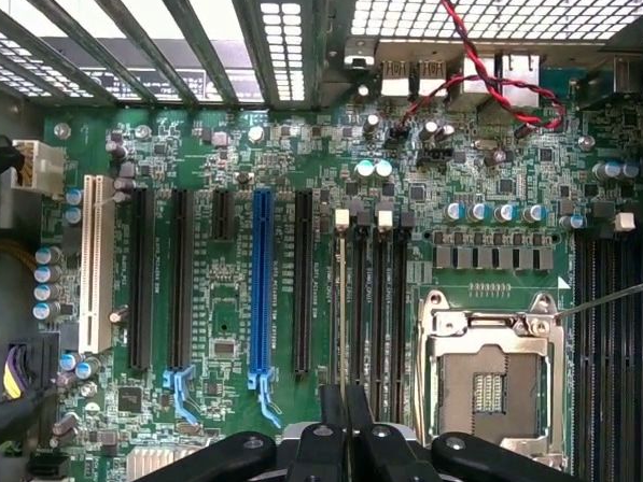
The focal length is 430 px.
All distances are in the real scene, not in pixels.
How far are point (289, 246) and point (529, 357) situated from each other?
0.134 m

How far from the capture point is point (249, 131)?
217mm

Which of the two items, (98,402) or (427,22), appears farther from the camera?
(98,402)

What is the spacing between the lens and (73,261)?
211 millimetres

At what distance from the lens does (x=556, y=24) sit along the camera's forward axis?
0.171 m

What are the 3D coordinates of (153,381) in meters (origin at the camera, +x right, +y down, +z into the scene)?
(-0.086, 0.072, 0.213)

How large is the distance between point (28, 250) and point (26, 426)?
3.52 inches

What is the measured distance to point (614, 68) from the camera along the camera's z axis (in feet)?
0.645

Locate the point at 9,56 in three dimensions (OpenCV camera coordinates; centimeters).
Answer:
(-12.1, -7.2, 16.0)

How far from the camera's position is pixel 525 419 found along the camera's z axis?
215 millimetres

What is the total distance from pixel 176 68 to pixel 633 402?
27.3 cm

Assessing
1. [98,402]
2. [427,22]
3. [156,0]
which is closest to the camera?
[156,0]

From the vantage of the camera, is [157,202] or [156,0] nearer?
[156,0]

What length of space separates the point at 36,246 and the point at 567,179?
27.5 cm

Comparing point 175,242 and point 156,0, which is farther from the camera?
point 175,242

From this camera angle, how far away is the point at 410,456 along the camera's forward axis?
8.9 centimetres

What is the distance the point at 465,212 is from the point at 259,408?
5.73 inches

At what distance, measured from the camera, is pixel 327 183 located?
0.716ft

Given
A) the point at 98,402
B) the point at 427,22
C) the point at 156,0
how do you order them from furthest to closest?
1. the point at 98,402
2. the point at 427,22
3. the point at 156,0

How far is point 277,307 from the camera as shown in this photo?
0.217 m

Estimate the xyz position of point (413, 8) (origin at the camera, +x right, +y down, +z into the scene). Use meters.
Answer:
(0.035, -0.088, 0.160)

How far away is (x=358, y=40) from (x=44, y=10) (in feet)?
0.388

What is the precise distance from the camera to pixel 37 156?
0.190 metres
